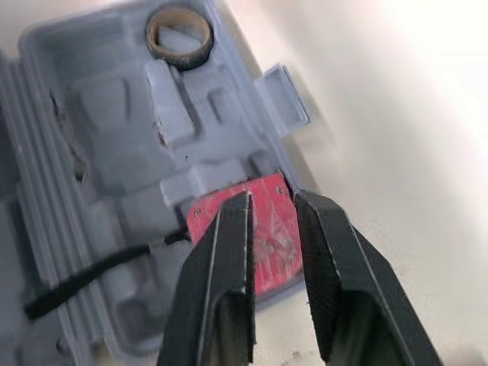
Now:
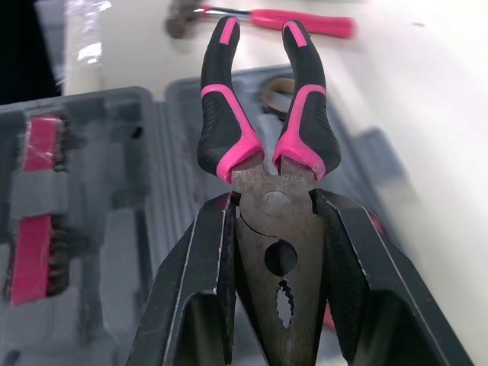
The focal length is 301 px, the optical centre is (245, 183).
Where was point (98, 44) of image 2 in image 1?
out of view
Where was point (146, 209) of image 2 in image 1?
[21, 198]
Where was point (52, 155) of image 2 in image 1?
out of view
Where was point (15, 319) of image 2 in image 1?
out of view
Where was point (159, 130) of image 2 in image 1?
[20, 98]
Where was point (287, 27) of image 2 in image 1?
out of view
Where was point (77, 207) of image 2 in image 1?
out of view
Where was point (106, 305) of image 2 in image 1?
out of view
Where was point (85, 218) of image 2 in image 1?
out of view
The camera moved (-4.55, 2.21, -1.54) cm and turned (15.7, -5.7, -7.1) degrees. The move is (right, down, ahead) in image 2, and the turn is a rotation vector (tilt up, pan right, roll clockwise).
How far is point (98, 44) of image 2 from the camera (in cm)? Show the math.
In image 1: out of view, so can't triangulate
Estimated depth ≈ 27.1 cm
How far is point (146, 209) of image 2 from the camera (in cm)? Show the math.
In image 1: (21, 198)
Lens distortion: small
Without the rotation = (21, 198) rotated by (-15.7, 5.7, 7.1) degrees = (52, 254)
Disparity in x = 52 - 146 = -94 px
Pixels from centre = 52 - 245 = -193 px
Depth = (focal length · move right - pixels from centre · move ahead) / disparity = (301 · (-4.55) - (-193) · (-1.54)) / (-94) = (-1369.55 - 297.22) / (-94) = -1666.77 / (-94) = 17.7 cm
